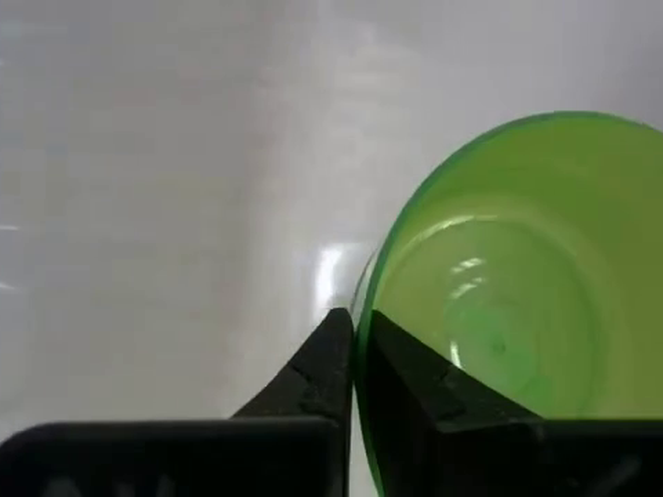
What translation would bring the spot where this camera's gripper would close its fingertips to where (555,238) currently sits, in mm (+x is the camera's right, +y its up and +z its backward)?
(70, 23, -43)

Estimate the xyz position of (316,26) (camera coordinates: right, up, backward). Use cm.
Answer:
(-0.8, 11.5, -23.1)

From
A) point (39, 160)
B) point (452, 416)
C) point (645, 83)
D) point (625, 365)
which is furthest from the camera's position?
point (39, 160)

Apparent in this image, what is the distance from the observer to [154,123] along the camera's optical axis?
0.247m

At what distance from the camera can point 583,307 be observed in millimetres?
154

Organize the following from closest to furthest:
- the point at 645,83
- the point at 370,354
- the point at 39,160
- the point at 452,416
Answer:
the point at 452,416
the point at 370,354
the point at 645,83
the point at 39,160

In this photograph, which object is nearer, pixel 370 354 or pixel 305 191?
pixel 370 354

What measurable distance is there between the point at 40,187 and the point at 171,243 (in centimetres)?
9.8

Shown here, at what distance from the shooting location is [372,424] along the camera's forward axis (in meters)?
0.091

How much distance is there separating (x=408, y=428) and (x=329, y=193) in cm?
16.2

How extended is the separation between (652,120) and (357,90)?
0.423 ft

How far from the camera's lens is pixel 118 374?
23.7cm

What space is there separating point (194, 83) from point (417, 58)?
4.74 inches

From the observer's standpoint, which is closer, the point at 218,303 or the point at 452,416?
the point at 452,416

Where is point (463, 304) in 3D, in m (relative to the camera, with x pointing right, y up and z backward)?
(0.043, -0.018, -0.148)

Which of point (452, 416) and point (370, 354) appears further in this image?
point (370, 354)

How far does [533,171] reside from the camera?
0.466 ft

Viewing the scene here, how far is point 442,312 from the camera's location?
14.6 cm

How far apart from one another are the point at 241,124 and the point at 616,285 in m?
0.183

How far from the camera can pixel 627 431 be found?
3.6cm

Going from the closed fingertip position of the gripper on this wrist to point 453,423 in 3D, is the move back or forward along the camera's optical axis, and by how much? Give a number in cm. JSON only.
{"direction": "back", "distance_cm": 5.3}

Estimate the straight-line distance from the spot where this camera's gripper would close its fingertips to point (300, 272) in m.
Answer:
0.113

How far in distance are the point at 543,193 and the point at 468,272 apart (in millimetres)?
35

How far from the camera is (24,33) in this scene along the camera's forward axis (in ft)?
0.905

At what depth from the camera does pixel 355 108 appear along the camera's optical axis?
22.2 centimetres

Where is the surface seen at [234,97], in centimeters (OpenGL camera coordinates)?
(-5.2, 8.1, -23.8)

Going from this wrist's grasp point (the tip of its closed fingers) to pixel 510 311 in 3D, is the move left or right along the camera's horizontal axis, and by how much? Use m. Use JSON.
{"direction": "right", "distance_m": 0.053}
